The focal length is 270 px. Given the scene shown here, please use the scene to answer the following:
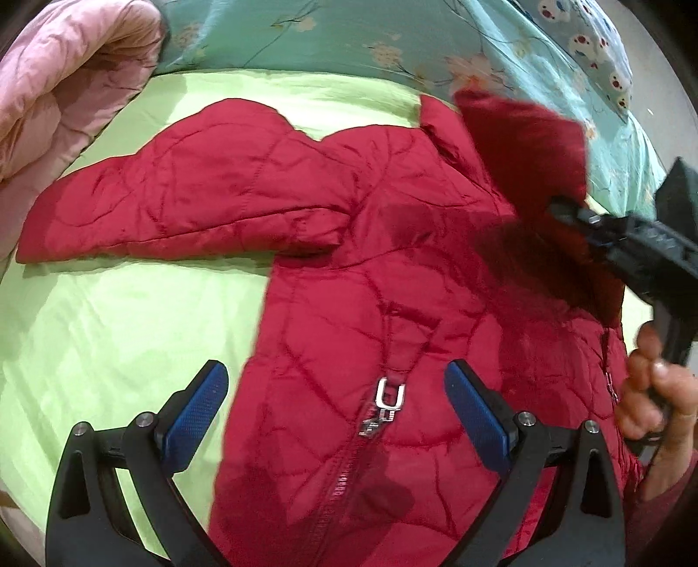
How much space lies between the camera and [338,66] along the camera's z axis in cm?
33.9

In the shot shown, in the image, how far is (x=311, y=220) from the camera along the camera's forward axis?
0.604 ft

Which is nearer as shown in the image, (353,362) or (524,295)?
(353,362)

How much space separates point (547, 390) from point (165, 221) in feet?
1.16

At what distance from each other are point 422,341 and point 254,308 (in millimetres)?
122

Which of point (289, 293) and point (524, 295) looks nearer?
point (289, 293)

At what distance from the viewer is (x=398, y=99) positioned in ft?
1.15

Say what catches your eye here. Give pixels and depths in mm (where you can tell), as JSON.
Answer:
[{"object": "lime green sheet", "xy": [109, 327], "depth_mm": 152}, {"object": "red quilted jacket", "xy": [393, 284], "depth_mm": 193}, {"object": "folded pink quilt", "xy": [66, 96]}]

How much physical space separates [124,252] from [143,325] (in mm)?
70

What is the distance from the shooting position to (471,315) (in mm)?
194

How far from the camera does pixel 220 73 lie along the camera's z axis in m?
0.33

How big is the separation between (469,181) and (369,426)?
31.1 cm

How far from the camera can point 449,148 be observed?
11.87 inches

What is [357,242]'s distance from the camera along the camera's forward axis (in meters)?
0.21

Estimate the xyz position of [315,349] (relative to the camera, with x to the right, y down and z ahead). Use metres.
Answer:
(-0.012, 0.040, 0.162)

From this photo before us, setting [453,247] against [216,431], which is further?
[453,247]

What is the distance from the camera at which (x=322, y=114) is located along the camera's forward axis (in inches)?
12.75

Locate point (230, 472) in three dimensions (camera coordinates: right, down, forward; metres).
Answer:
(-0.059, 0.105, 0.115)
